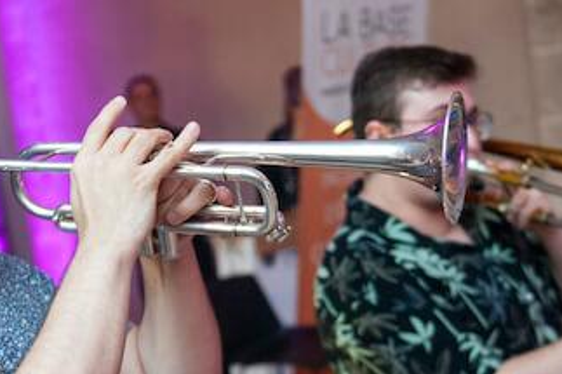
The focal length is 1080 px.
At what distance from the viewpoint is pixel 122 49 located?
20.0 feet

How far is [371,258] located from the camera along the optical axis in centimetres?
214

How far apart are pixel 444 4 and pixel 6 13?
2355 millimetres

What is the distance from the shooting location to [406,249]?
215 centimetres

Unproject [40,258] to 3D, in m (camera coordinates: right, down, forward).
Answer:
(-1.29, 0.38, 5.77)

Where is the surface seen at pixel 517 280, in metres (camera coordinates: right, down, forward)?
(0.48, 0.19, 2.24)

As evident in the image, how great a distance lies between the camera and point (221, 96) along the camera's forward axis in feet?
19.7

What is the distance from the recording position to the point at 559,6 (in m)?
5.23

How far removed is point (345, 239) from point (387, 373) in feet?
1.01

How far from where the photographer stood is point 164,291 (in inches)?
65.0

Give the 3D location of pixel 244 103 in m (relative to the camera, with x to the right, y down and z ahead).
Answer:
(-0.20, -0.46, 5.93)

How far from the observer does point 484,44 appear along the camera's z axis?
549cm

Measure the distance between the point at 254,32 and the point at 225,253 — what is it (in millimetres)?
1307

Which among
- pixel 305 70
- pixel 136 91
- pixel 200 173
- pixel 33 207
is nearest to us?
pixel 200 173

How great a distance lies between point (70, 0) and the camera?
237 inches

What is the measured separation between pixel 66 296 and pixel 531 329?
47.1 inches

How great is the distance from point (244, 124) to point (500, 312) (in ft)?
12.9

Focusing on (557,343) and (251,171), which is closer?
(251,171)

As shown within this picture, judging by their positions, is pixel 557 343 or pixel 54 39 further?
pixel 54 39

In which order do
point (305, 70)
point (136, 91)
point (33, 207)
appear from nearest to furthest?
point (33, 207), point (305, 70), point (136, 91)

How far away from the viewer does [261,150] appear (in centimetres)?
152

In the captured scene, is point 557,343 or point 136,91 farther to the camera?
point 136,91

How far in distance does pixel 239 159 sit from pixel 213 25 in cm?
455
